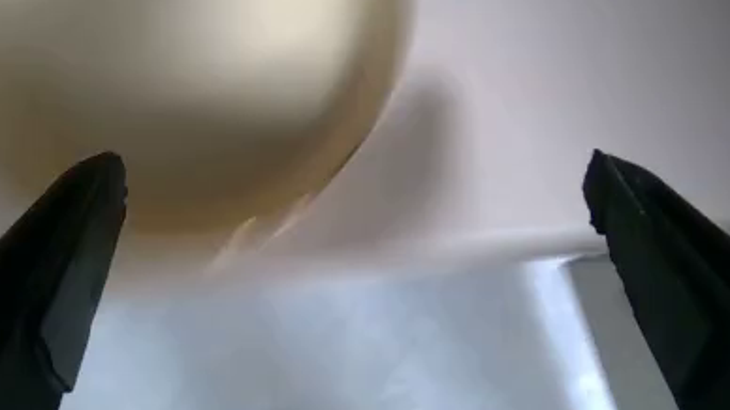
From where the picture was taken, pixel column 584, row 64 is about 19.7 centimetres away.
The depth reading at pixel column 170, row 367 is 58.9 centimetres.
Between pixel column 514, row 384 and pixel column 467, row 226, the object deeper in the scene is pixel column 514, row 384.
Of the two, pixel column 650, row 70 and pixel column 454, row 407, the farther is pixel column 454, row 407.
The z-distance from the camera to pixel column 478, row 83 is 19.7 centimetres.
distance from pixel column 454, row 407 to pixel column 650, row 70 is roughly 46.8 centimetres
